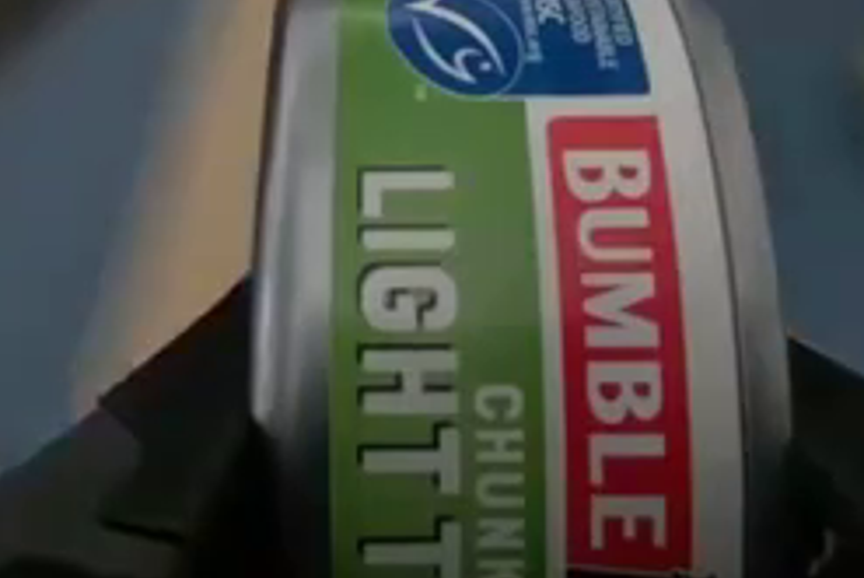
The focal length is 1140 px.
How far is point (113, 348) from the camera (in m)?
0.500
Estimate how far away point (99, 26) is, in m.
0.640
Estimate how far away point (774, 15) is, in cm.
59.4
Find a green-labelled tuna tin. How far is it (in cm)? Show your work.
Location: (522, 408)
Edges: (260, 345), (781, 345)
Size in pixels = 781 - 260 = 521 px
Real size ~ 3.5 cm
Distance from the camera = focal length * real size / size in pixels = 1140 * 3.5 / 521 = 7.7 cm
